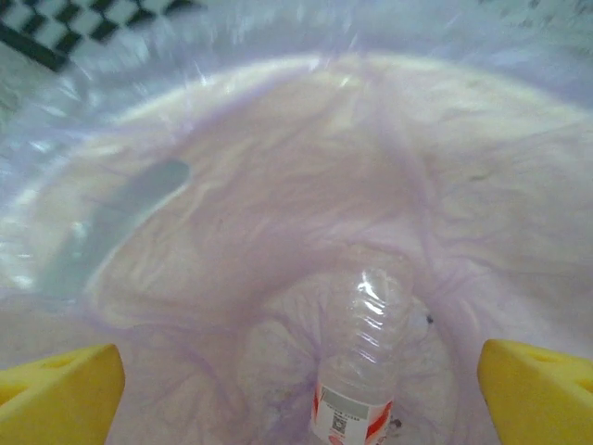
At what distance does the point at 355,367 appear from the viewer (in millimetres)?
286

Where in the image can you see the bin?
(232, 204)

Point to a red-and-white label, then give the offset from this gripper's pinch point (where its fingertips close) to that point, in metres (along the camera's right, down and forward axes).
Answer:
(345, 416), offset (0.036, 0.117, 0.190)

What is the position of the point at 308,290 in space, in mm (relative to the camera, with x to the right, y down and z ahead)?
(11, 75, 400)

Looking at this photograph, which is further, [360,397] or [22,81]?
[22,81]

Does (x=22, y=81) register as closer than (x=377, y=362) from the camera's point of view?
No

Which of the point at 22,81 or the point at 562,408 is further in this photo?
the point at 22,81

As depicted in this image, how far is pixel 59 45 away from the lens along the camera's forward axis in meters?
0.517

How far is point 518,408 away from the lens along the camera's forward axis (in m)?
0.079

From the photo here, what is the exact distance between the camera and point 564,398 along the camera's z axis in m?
0.065

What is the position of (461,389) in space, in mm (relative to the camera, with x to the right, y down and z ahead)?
(159, 162, 348)

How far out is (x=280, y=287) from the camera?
0.392 m

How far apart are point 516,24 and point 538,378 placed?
552 millimetres

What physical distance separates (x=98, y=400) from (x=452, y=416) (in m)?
0.354

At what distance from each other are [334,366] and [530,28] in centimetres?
49.1

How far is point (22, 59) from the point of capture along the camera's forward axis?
0.576 m

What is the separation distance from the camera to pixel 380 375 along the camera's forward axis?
281 millimetres

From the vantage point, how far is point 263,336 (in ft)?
1.286

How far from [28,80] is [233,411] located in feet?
1.911
